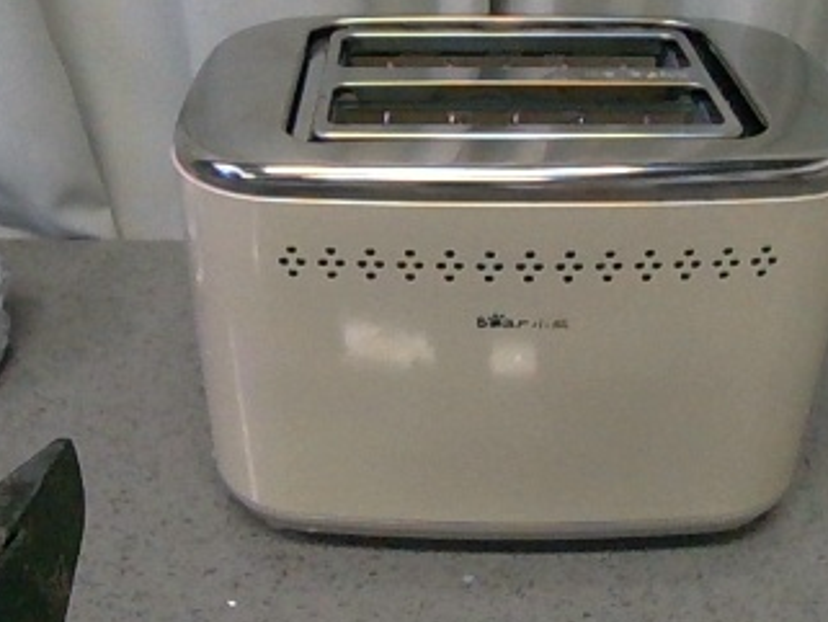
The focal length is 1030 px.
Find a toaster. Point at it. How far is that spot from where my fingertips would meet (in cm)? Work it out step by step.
Where the fingertips would meet: pixel (481, 467), depth ≈ 10.0 cm
Toaster: pixel (522, 261), depth ≈ 34.8 cm
Forward = object depth - fingertip depth = 34.8 - 10.0 = 24.8 cm
Right of the fingertips ≈ 3.3 cm
Down from the fingertips ≈ -1.4 cm
Total distance = √(forward² + right² + down²) = √(24.8² + 3.3² + (-1.4)²) = 25.1 cm
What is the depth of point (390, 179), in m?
0.335
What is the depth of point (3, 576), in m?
0.082
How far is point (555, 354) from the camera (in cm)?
36.9
